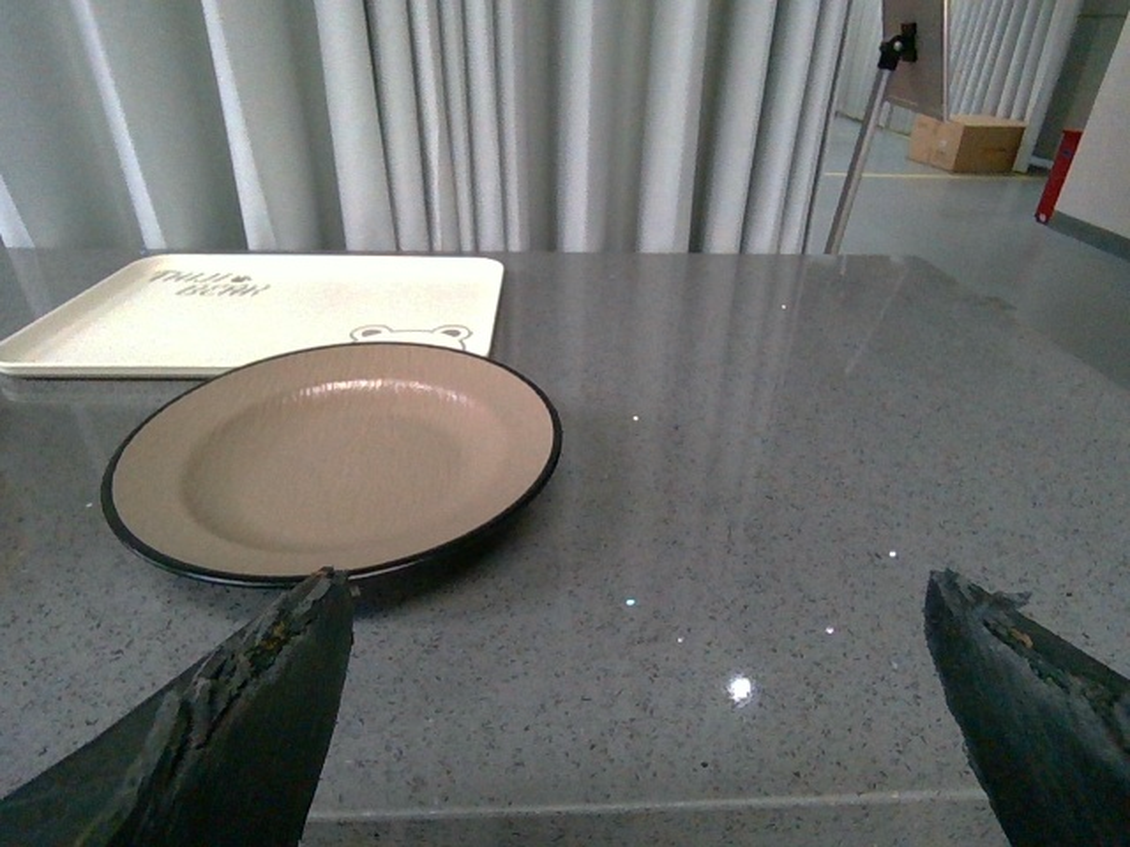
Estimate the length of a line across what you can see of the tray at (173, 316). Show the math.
Physical span ≈ 38.5 cm
Edges: (46, 315), (495, 315)
Span in the image = 495 - 46 = 449 px
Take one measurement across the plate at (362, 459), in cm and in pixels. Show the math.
Physical span ≈ 22.1 cm
Edges: (103, 480), (558, 445)
Span in the image = √((558 - 103)² + (480 - 445)²) = 456 px
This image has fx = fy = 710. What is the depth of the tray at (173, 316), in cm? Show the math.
Depth = focal length × physical span / span in the image = 710 × 38.5 / 449 = 60.9 cm
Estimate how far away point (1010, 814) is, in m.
0.083
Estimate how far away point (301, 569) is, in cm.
28.6
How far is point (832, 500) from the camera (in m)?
0.403
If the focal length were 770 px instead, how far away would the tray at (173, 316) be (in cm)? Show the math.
Depth = focal length × physical span / span in the image = 770 × 38.5 / 449 = 66.0 cm
